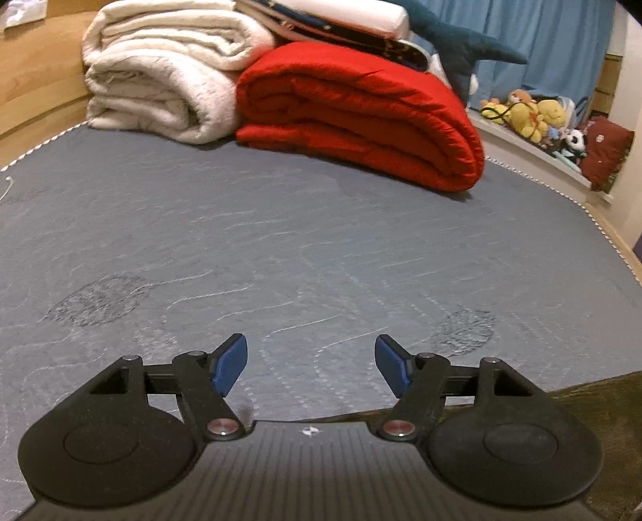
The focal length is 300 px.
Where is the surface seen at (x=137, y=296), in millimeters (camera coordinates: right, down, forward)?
(-195, 34, 288)

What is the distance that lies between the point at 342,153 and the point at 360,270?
0.345 metres

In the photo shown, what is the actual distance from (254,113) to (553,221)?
0.895m

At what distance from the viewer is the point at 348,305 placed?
13.04 inches

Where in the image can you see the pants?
[602, 405]

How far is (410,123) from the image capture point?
523 mm

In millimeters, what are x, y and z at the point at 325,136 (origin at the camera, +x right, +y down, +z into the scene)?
(26, -275, 598)

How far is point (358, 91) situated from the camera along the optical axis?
50.0 centimetres

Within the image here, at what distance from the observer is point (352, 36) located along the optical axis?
0.528 metres

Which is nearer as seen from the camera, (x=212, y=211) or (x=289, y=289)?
(x=289, y=289)

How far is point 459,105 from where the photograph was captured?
0.561 metres

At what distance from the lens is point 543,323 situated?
14.05 inches

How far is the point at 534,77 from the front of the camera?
1.141 meters

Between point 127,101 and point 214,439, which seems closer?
point 214,439

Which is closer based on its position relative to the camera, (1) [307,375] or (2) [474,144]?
(1) [307,375]

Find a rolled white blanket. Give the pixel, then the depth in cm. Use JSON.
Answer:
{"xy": [161, 80], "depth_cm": 52.2}

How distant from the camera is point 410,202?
1.842ft

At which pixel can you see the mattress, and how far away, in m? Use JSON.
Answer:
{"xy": [281, 241], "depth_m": 0.401}

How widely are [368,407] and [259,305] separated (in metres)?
0.152

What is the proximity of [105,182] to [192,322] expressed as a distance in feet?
1.298

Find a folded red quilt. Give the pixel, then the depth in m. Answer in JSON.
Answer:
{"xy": [361, 116], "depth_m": 0.543}
